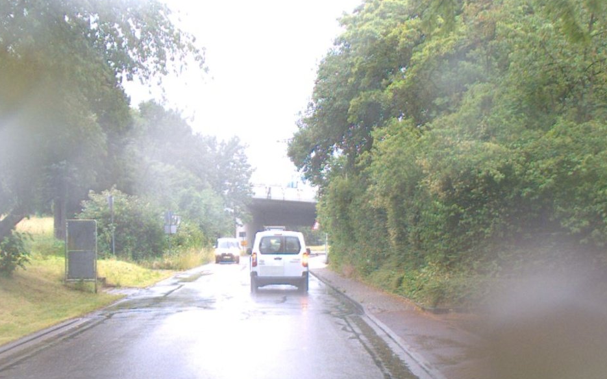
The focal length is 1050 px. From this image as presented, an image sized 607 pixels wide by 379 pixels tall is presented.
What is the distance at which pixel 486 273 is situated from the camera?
22.0m

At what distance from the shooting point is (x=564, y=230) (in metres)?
22.0

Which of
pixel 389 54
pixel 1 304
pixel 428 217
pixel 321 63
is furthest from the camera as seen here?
pixel 321 63

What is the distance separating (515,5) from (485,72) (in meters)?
2.32

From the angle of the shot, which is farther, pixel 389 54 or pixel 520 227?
pixel 389 54

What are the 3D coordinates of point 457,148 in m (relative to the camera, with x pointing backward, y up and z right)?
(-23.07, 0.86, 3.37)

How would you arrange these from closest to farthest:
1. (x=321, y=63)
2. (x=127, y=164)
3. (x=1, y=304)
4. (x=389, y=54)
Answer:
1. (x=1, y=304)
2. (x=389, y=54)
3. (x=321, y=63)
4. (x=127, y=164)

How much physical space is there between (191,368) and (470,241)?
11.9 meters

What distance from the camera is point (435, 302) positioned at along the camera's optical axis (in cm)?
2265

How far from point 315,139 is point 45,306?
15.1 meters

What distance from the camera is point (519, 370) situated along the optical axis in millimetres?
12171

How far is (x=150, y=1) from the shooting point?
88.2 ft

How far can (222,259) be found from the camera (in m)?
76.7

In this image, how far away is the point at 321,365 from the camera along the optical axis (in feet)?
42.1

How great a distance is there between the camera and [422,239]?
28265 millimetres

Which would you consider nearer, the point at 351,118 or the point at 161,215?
the point at 351,118

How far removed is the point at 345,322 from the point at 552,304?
175 inches

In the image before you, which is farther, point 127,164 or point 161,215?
point 127,164

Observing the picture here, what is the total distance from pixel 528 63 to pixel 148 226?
3644cm

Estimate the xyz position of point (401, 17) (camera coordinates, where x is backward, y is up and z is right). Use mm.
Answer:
(-30268, 4675, 2801)

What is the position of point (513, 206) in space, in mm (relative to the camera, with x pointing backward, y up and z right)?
(-22632, -343, 4531)

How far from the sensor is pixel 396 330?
18.1 metres

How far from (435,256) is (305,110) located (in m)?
18.8
